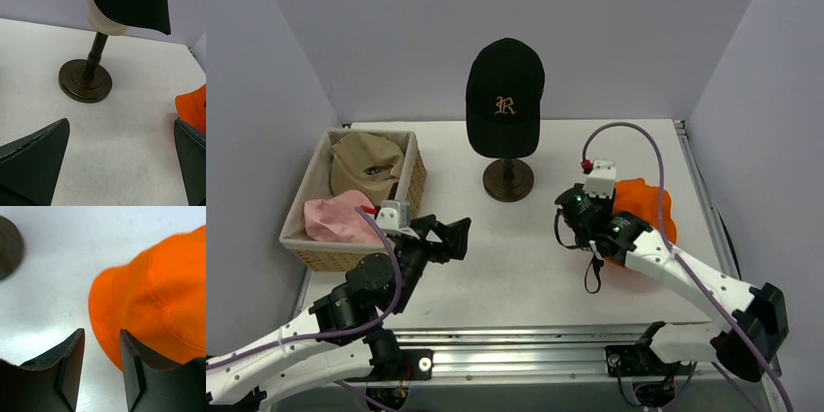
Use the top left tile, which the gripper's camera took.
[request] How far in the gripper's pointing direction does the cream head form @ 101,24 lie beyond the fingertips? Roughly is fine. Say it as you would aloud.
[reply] two hundred twenty-one millimetres
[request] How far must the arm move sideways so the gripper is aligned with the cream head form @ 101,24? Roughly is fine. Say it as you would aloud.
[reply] left by forty-four millimetres
